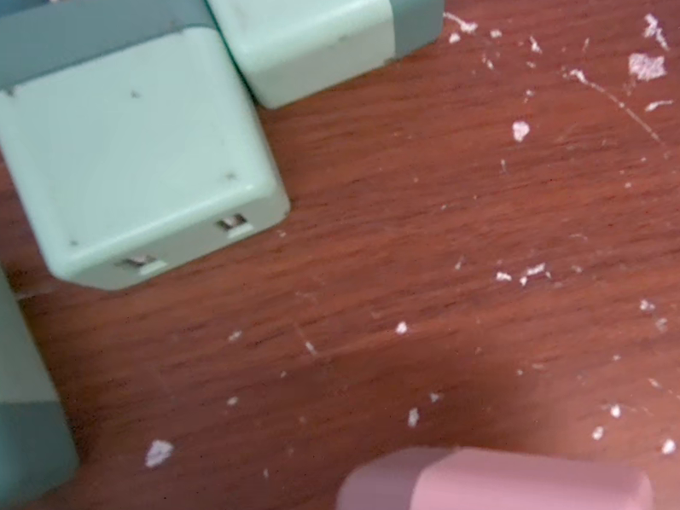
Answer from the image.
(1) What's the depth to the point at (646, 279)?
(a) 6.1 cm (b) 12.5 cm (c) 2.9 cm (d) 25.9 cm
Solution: b
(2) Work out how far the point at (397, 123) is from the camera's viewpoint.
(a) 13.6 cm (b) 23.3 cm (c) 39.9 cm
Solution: a
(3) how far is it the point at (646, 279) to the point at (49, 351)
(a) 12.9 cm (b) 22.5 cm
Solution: a
